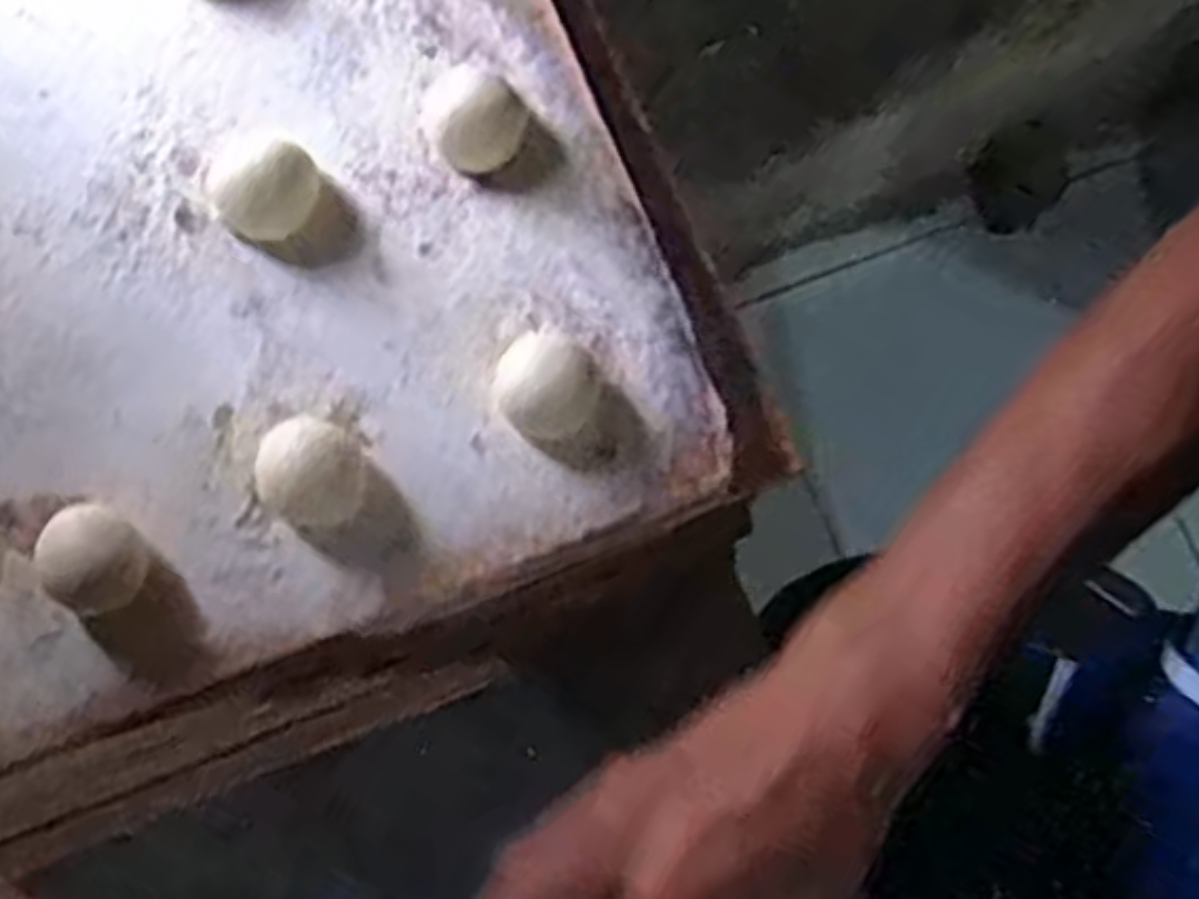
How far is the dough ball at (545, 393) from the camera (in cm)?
38.3
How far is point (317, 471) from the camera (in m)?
0.365
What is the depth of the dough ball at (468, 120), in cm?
40.1
